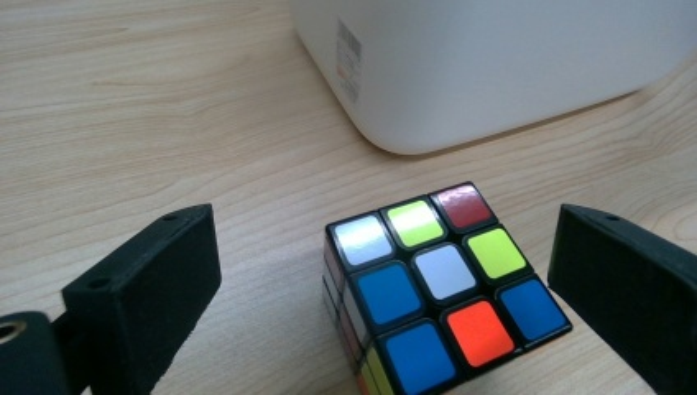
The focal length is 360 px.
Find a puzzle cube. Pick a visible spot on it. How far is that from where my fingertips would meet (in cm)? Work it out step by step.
Where the fingertips would meet: at (381, 218), depth ≈ 11.2 cm
Puzzle cube: at (441, 305), depth ≈ 10.1 cm
Ahead = object depth − fingertip depth = 10.1 − 11.2 = -1.1 cm
Right of the fingertips ≈ 1.6 cm
Down from the fingertips ≈ 2.4 cm
Straight-line distance = √(ahead² + right² + down²) = √((-1.1)² + 1.6² + 2.4²) = 3.1 cm
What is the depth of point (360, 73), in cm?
16.8
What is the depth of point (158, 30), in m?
0.259
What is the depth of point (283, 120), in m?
0.217
